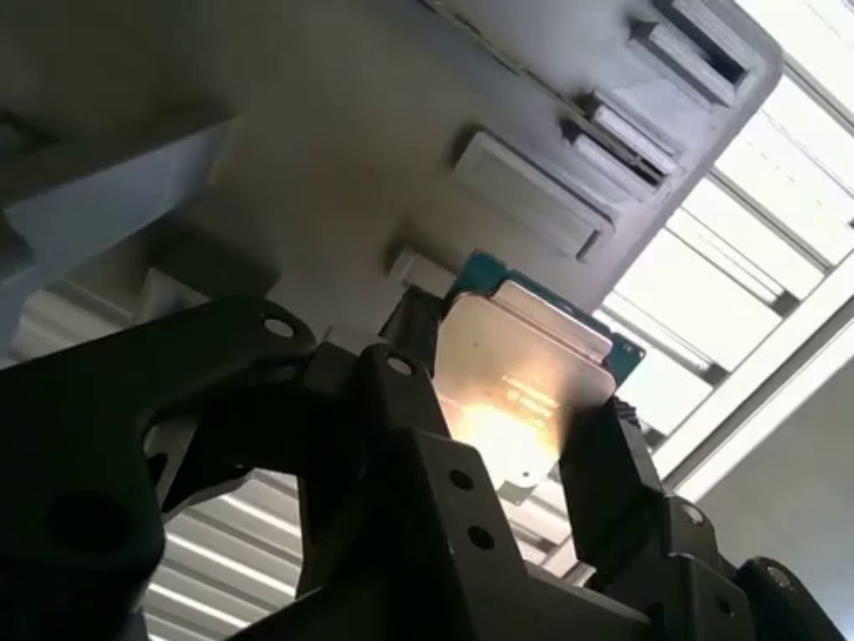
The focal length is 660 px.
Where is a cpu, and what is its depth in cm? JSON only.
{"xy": [520, 375], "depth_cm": 13.9}
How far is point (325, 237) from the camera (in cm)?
24.0
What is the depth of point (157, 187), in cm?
18.3
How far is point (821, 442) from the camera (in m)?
1.32
